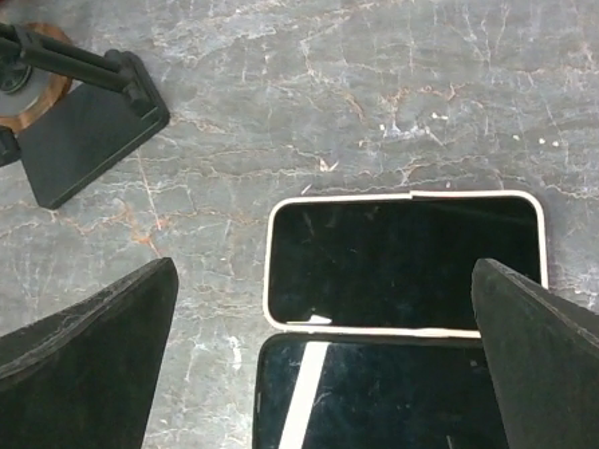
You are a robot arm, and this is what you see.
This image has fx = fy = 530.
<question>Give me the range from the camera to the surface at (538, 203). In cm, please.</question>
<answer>approximately 26.0 cm</answer>
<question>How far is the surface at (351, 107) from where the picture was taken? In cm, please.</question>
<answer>approximately 31.8 cm</answer>
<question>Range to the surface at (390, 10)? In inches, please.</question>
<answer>approximately 12.7 in</answer>
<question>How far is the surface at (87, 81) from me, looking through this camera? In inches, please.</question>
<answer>approximately 13.0 in</answer>
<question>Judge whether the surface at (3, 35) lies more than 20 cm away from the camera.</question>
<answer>yep</answer>
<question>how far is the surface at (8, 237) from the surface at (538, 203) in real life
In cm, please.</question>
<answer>approximately 35.9 cm</answer>
